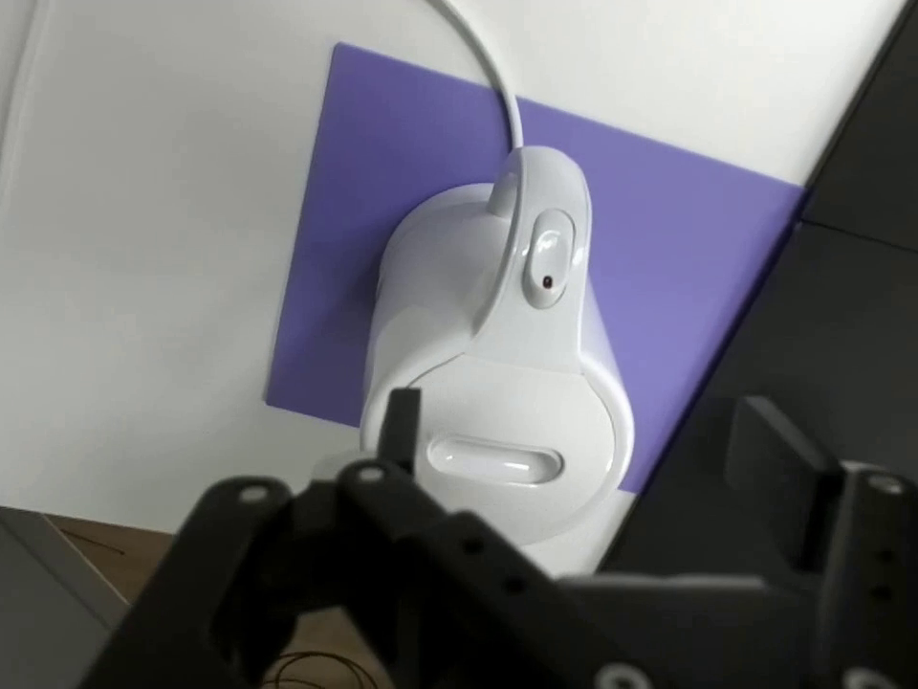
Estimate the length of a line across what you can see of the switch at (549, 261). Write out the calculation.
Real size ~ 4.0 cm
Endpoints: (540, 309), (560, 210)
Apparent size = sqrt((560 - 540)**2 + (309 - 210)**2) = 101 px
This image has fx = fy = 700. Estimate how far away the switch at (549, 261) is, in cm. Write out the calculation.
Distance = focal length * real size / apparent size = 700 * 4.0 / 101 = 27.7 cm
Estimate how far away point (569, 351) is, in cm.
28.8
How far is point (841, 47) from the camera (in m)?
0.392
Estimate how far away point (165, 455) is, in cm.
55.3
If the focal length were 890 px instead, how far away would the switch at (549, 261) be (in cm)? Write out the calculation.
Distance = focal length * real size / apparent size = 890 * 4.0 / 101 = 35.2 cm
